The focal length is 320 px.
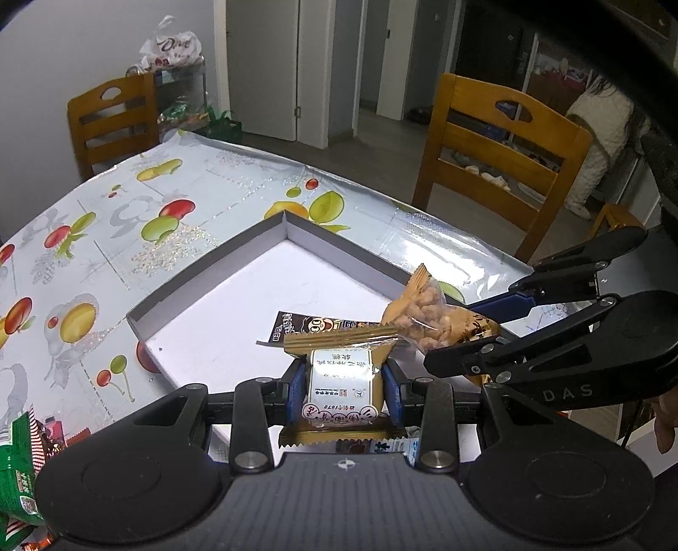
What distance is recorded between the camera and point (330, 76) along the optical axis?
6.574ft

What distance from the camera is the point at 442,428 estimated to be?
7.1cm

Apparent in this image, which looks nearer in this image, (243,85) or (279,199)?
(279,199)

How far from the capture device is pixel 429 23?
2.464m

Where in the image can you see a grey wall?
(85, 43)

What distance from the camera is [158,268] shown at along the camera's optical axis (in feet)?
1.019

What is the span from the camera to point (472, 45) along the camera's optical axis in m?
2.744

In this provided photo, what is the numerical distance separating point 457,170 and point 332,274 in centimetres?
67.5

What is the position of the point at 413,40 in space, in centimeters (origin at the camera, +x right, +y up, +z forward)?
(71.3, 260.1, 248.7)

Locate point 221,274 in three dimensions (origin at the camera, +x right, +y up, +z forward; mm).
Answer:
(-121, 14, 292)

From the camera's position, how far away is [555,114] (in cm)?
53.9

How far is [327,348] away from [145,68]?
4.566ft

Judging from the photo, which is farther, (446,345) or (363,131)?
(363,131)

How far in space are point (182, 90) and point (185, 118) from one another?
16.0 cm

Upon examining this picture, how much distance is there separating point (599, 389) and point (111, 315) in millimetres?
381

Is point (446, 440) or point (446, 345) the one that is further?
point (446, 345)

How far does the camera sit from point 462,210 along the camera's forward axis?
1.890 meters

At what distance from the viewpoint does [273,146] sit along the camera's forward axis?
2.430m
